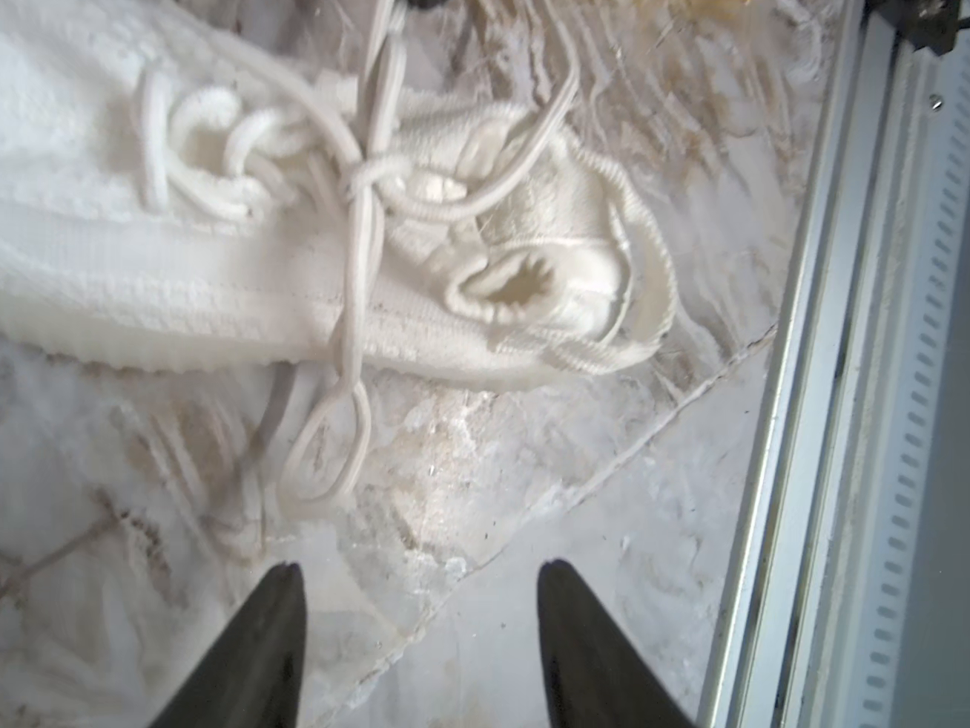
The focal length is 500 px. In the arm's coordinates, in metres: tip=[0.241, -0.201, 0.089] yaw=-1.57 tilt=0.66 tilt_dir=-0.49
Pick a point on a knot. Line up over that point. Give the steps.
Knot: pixel (366, 175)
Spot straight below the gripper: (341, 488)
Gap right in the image ≈ -0.009 m (measured parallel to the ground, though from here the point appears right of the landing spot)
Gap up in the image ≈ 0.078 m
Image right, in the arm's axes = (cos(yaw), sin(yaw)) = (cos(-1.57), sin(-1.57)) = (0.001, -1.000)
Image up, in the arm's axes = (-sin(yaw), cos(yaw)) = (1.000, 0.001)
Move = gap right * image right + gap up * image up = -0.009 * (0.001, -1.000) + 0.078 * (1.000, 0.001) = (0.078, 0.009) m
Goal = tip + move = (0.241, -0.201) + (0.078, 0.009) = (0.319, -0.192) m
Distance to move = sqrt(0.078^2 + 0.009^2) = 0.079 m
Lined up to begin with (within 0.02 m)? 0.079 >= 0.02, so no
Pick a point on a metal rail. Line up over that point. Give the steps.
Metal rail: pixel (837, 303)
Spot straight below the gripper: (341, 488)
Gap right in the image ≈ 0.269 m
Gap up in the image ≈ 0.069 m
Image right, in the arm's axes = (cos(yaw), sin(yaw)) = (cos(-1.57), sin(-1.57)) = (0.001, -1.000)
Image up, in the arm's axes = (-sin(yaw), cos(yaw)) = (1.000, 0.001)
Move = gap right * image right + gap up * image up = 0.269 * (0.001, -1.000) + 0.069 * (1.000, 0.001) = (0.069, -0.269) m
Goal = tip + move = (0.241, -0.201) + (0.069, -0.269) = (0.310, -0.470) m
Distance to move = sqrt(0.069^2 + (-0.269)^2) = 0.278 m
Lined up to begin with (within 0.02 m)? 0.278 >= 0.02, so no
